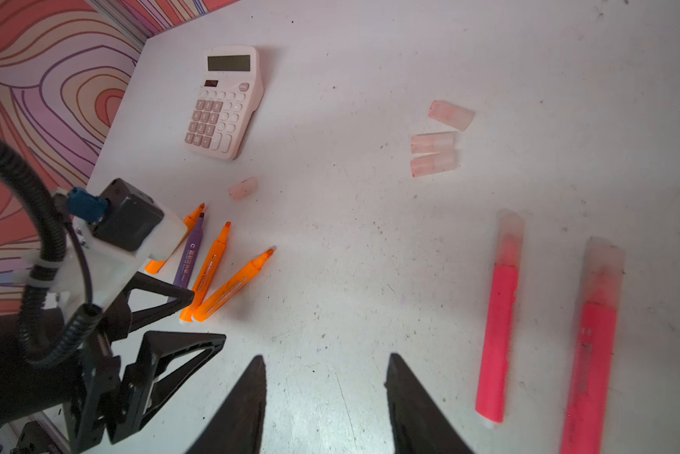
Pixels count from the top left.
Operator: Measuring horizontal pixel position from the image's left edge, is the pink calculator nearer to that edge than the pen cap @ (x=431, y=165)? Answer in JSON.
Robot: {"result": "yes"}
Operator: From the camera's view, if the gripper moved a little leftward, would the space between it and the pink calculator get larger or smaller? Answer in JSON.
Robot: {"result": "smaller"}
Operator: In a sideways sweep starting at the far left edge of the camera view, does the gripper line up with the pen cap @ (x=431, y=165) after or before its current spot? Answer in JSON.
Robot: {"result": "after"}
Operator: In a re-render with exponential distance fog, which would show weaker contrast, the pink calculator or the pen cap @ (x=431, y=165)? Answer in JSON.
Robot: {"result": "the pink calculator"}
